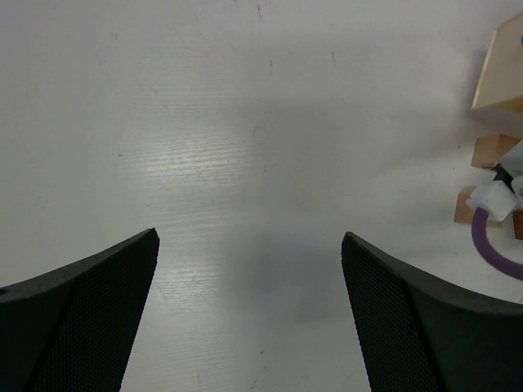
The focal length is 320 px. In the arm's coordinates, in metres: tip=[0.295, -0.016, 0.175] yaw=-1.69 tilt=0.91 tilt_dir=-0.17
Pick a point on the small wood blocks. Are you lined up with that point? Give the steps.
Small wood blocks: at (494, 150)
Where the gripper would land if lowered vertically: (244, 220)
Gap right in the picture ≈ 0.241 m
Gap up in the picture ≈ 0.069 m
Picture right, in the arm's axes = (cos(yaw), sin(yaw)) = (cos(-1.69), sin(-1.69)) = (-0.119, -0.993)
Picture up, in the arm's axes = (-sin(yaw), cos(yaw)) = (0.993, -0.119)
Move = gap right × picture right + gap up × picture up = 0.241 × (-0.119, -0.993) + 0.069 × (0.993, -0.119) = (0.040, -0.248) m
Goal = tip + move = (0.295, -0.016) + (0.040, -0.248) = (0.335, -0.264) m
Length of the move = √(0.040² + (-0.248)²) = 0.251 m
Lined up (within 0.02 m)? 0.251 ≥ 0.02, so no
